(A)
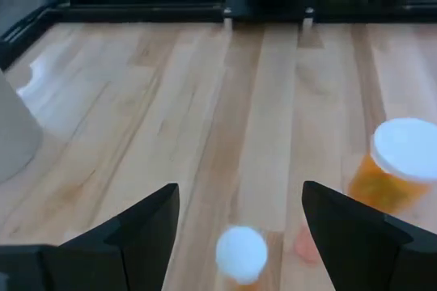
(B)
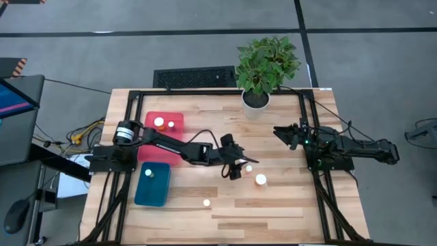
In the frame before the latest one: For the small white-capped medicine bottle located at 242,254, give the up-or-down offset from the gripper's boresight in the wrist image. Down: 0.045 m.
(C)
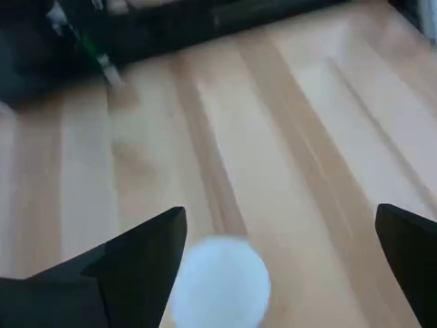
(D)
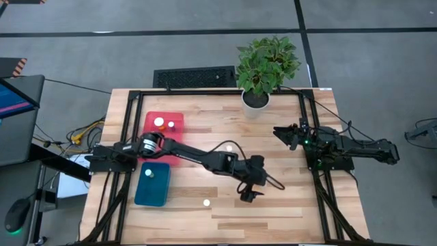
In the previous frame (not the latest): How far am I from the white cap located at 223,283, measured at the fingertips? 0.055 m.
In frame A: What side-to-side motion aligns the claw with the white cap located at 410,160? Right: 0.107 m.
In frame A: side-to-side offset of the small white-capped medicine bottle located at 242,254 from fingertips Right: 0.004 m.
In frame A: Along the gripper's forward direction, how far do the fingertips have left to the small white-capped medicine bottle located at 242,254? 0.015 m.
